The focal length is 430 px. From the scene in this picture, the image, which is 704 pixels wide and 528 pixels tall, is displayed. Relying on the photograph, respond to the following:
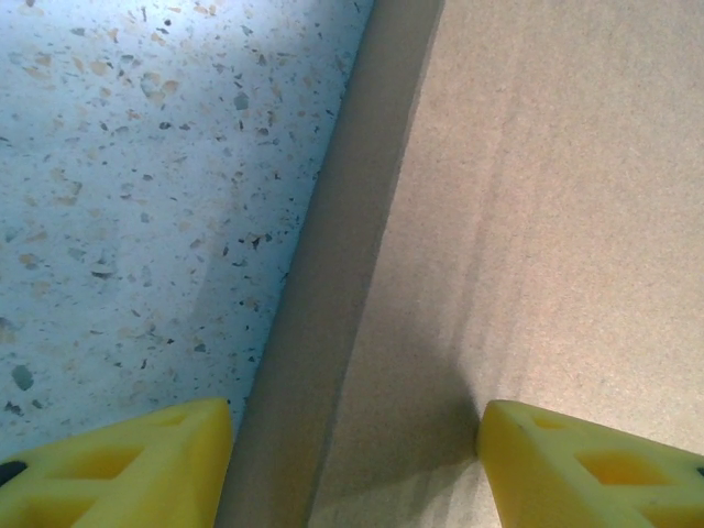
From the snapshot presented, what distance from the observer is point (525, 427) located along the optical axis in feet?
0.24

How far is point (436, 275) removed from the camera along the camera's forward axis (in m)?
0.09

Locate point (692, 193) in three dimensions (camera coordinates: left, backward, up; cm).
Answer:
(-10.7, -13.3, 2.2)

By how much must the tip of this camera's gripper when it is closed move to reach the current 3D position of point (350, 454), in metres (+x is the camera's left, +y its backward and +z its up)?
(0.002, 0.015, -0.001)

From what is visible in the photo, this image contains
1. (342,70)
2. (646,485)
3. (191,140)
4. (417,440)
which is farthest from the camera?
(342,70)

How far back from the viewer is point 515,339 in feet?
0.32

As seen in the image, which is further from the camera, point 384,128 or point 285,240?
point 285,240

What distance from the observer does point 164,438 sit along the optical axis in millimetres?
72

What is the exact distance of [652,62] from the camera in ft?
0.41

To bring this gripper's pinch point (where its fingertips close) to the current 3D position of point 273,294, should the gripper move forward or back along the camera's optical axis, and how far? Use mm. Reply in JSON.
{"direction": "forward", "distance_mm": 33}

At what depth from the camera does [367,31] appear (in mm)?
137

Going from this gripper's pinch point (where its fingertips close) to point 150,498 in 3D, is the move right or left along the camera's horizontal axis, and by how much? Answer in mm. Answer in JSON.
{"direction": "left", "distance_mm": 30}

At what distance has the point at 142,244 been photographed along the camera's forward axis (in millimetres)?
105

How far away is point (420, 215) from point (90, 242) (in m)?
0.08

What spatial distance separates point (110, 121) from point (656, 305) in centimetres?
15.4

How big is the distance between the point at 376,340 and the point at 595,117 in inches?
3.41

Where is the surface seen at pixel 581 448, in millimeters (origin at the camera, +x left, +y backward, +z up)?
(-37, -69, -30)

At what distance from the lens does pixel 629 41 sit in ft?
0.40

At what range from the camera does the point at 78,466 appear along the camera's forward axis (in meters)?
0.07

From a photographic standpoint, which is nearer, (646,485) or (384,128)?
(646,485)

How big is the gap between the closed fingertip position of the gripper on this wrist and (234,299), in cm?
4.9

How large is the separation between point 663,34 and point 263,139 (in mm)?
125

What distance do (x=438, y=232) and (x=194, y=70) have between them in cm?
7.7

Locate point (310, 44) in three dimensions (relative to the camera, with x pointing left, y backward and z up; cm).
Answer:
(1.3, -13.1, 6.7)

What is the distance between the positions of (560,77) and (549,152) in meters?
0.02

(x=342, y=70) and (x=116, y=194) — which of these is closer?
(x=116, y=194)

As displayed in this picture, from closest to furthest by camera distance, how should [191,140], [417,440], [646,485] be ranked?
[646,485]
[417,440]
[191,140]
